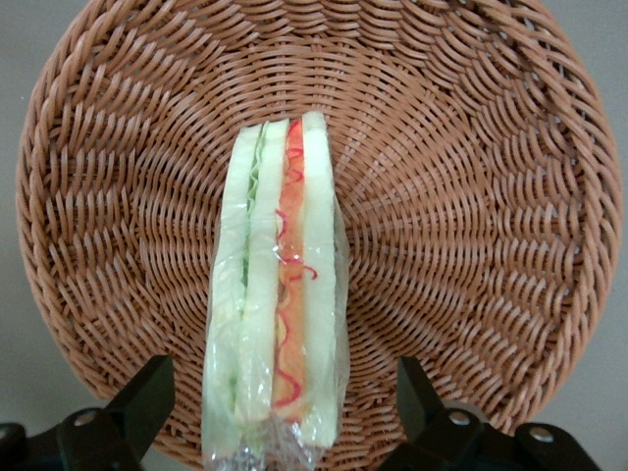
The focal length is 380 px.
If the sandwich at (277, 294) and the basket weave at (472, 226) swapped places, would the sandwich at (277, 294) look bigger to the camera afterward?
no
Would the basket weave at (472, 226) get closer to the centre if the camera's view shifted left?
no
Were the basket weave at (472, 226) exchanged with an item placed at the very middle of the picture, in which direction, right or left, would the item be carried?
right
